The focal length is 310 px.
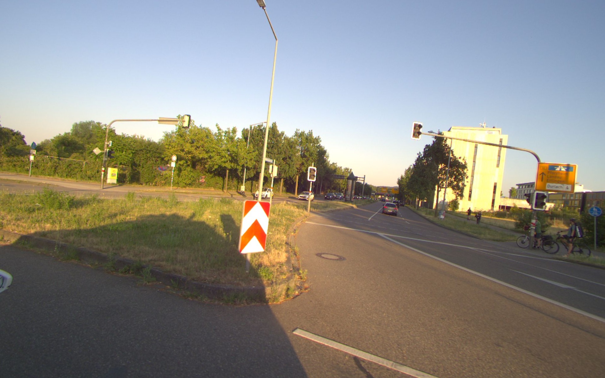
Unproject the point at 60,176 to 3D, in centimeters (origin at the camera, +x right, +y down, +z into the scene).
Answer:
(-2259, -190, 2891)

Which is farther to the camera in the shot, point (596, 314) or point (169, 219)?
point (169, 219)

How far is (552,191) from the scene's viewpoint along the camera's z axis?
16714mm

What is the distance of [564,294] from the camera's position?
7121 mm

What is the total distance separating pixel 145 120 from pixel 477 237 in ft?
82.9

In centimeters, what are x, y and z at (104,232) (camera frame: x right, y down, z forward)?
(-406, 69, 633)

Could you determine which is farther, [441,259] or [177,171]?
[177,171]

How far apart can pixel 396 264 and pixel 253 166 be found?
4047 centimetres

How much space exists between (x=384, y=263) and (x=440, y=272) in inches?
56.2

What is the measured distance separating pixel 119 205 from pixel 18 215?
3.73 m

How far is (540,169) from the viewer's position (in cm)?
1690

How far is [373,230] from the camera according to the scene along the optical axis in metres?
16.5

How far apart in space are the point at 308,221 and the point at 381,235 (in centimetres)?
392

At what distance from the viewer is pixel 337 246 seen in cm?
972

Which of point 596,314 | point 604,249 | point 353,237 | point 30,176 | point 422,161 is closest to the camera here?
point 596,314

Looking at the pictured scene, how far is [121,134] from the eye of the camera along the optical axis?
34.9m

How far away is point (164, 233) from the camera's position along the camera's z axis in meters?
6.93

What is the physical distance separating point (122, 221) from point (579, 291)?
11.4 meters

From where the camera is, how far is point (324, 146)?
65.7 metres

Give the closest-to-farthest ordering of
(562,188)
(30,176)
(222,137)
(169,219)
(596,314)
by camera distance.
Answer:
1. (596,314)
2. (169,219)
3. (562,188)
4. (30,176)
5. (222,137)

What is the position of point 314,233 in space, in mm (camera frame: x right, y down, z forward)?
(438, 1350, 12224)

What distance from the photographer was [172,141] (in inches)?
1477

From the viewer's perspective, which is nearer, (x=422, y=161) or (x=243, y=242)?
(x=243, y=242)
